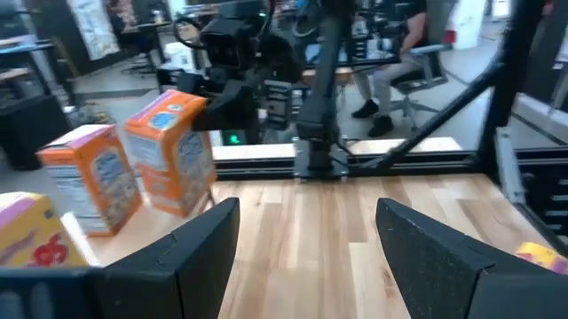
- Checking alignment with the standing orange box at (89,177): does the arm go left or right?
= left
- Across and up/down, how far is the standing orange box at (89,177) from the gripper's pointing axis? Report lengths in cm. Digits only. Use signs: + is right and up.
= -22.6, -6.7
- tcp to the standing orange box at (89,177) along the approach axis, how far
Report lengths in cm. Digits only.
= 19.0
